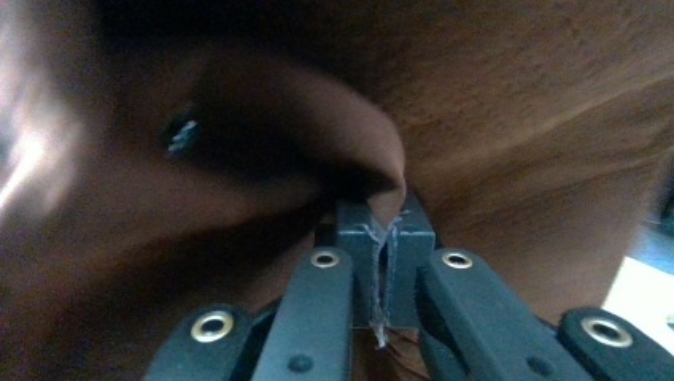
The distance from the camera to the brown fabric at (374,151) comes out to 9.7cm.
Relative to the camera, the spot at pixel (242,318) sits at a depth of 6.1cm.
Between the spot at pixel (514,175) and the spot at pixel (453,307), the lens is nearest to the spot at pixel (453,307).
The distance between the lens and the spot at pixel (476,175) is 11.8cm.
